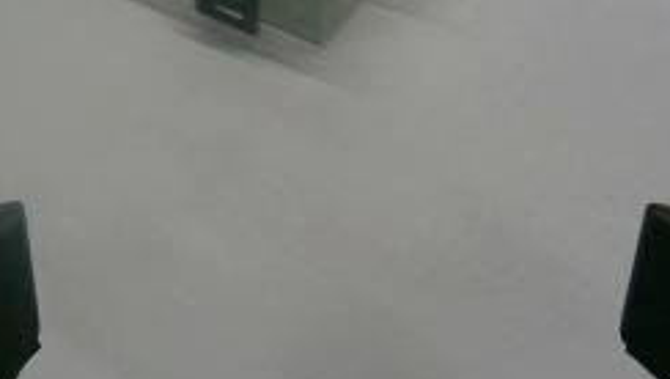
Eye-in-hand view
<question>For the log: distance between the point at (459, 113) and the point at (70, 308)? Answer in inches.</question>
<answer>5.5 in</answer>
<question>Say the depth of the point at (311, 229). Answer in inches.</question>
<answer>7.2 in</answer>
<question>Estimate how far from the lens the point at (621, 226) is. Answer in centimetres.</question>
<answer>19.0 cm</answer>
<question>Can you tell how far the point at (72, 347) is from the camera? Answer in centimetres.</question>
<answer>15.9 cm</answer>
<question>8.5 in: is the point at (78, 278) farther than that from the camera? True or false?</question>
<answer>false</answer>
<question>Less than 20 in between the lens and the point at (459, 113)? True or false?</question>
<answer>true</answer>
